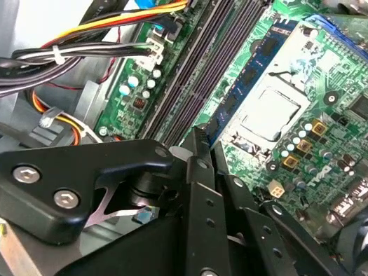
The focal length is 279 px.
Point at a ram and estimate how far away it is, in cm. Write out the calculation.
Pixel: (250, 80)
Endpoints: (207, 134), (285, 22)
Apparent size = √((285 - 207)² + (134 - 22)²) = 136 px
True size ≈ 7.3 cm
Depth = focal length × true size / apparent size = 279 × 7.3 / 136 = 15.0 cm
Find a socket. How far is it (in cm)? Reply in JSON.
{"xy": [270, 112], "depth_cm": 22.3}
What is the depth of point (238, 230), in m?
0.102
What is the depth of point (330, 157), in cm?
24.3
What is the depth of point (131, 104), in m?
0.223
